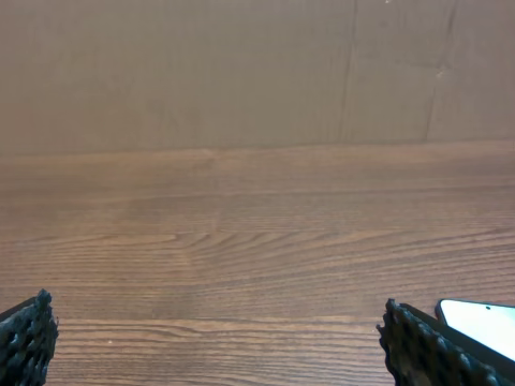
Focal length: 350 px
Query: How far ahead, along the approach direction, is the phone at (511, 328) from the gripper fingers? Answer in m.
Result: The phone at (511, 328): 0.126 meters.
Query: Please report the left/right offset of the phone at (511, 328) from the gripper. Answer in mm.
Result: That's 226 millimeters to the right.
